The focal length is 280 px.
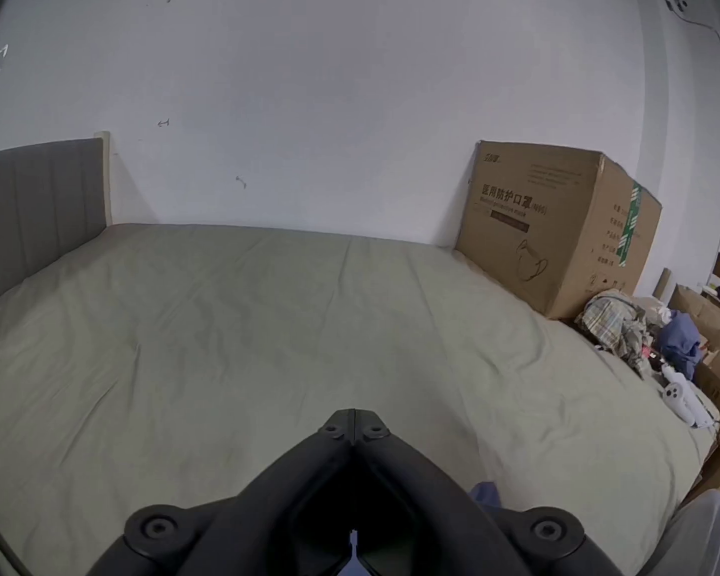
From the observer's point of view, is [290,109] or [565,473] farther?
[290,109]

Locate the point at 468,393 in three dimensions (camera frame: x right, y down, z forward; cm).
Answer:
(16.5, 15.9, 39.2)

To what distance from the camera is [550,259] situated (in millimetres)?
711

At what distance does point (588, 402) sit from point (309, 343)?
20.65 inches

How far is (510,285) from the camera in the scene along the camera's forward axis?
2.855ft

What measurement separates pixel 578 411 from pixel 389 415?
34.5cm

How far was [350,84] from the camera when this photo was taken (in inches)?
33.92

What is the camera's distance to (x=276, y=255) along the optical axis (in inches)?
30.32

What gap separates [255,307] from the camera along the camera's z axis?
512 mm

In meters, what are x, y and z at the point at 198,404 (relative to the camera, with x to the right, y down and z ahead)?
(-0.195, 0.141, 0.289)

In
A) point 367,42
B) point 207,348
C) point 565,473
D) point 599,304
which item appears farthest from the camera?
point 367,42

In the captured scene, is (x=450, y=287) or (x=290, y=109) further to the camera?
(x=290, y=109)

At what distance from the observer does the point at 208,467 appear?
8.74 inches

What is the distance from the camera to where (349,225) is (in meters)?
1.11

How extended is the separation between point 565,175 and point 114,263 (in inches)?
49.90

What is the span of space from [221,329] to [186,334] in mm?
60

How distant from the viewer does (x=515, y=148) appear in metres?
0.84

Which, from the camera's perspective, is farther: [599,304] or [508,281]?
[508,281]

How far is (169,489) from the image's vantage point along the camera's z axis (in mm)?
185

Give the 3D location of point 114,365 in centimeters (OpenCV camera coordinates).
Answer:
(-34.9, 11.1, 29.4)

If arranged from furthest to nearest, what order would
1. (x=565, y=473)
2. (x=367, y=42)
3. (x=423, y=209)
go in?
1. (x=423, y=209)
2. (x=367, y=42)
3. (x=565, y=473)

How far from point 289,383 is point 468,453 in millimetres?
247

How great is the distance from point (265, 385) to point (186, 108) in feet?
3.38
